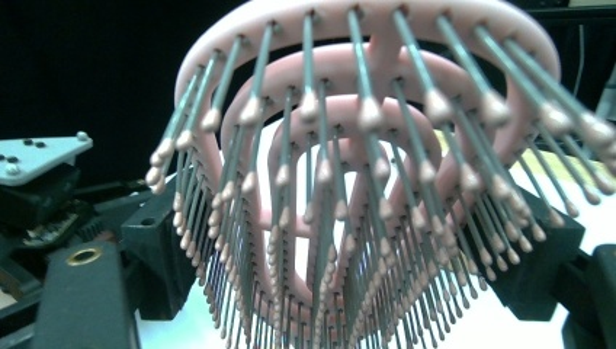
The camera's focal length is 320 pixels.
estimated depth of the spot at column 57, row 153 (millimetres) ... 203
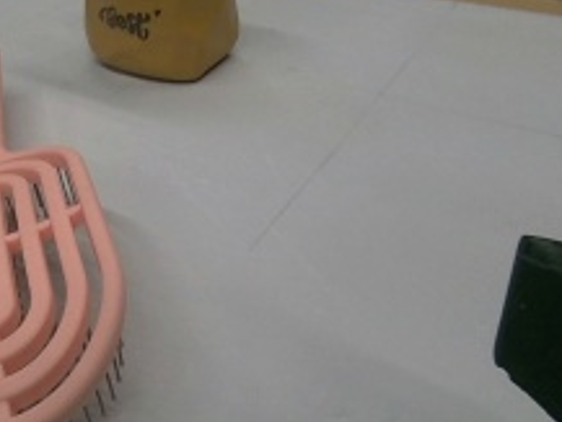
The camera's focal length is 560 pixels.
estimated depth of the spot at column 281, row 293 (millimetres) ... 183
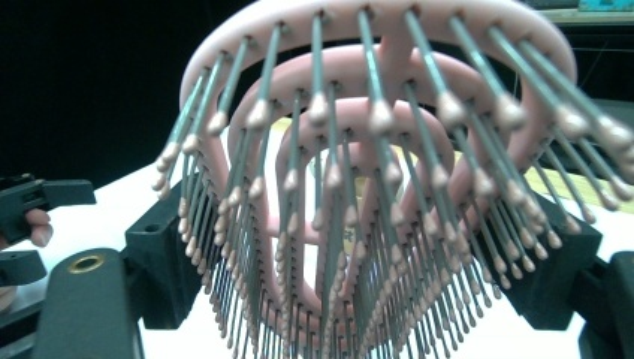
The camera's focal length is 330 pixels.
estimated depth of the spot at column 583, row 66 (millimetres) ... 1260
